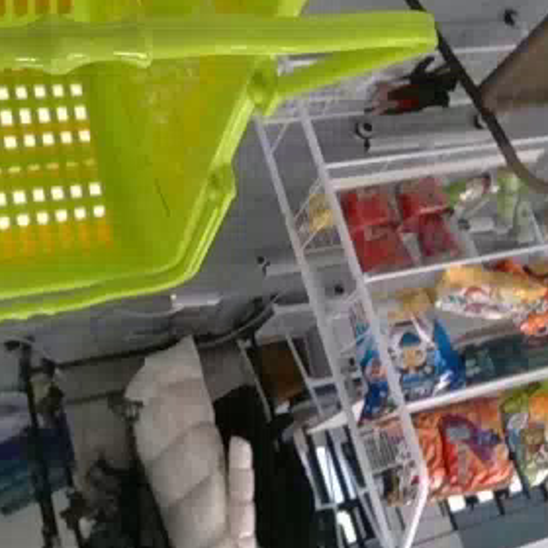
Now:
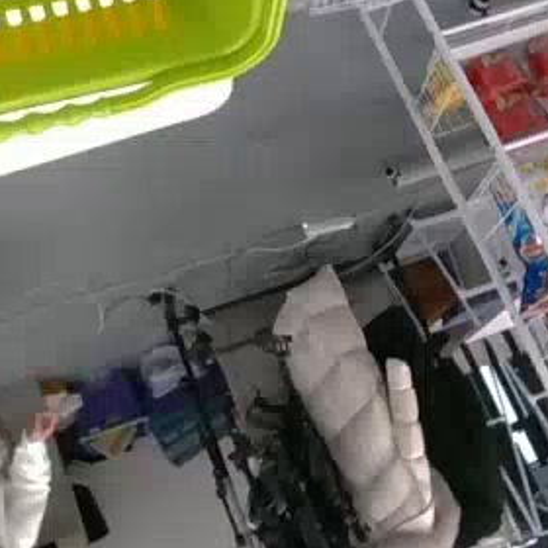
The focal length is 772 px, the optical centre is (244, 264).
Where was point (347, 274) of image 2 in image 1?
[206, 346]
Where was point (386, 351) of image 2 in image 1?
[232, 429]
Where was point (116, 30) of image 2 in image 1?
[67, 242]
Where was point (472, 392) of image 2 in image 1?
[306, 478]
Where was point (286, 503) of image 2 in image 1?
out of view
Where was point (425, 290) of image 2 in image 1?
[277, 372]
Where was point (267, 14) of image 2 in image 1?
[189, 255]
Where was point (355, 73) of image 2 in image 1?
[243, 170]
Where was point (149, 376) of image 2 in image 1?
out of view
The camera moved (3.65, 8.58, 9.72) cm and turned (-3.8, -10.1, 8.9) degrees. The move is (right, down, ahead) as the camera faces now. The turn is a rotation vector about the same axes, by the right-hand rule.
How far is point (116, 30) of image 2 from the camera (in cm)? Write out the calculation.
In image 1: (67, 242)
Lens distortion: small
Corrected for the turn = (67, 242) rotated by (3.8, 10.1, -8.9) degrees = (200, 209)
Parallax in y = 209 - 30 = 179 px
Pixels from centre = 209 - 264 = -55 px
Depth = (focal length * move down - pixels from centre * move ahead) / parallax = (772 * 8.58 - (-55) * 9.72) / 179 = (6623.76 - (-534.6)) / 179 = 7158.36 / 179 = 40.0 cm
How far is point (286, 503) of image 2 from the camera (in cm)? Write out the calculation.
In image 1: out of view, so can't triangulate
Estimated depth: about 313.1 cm
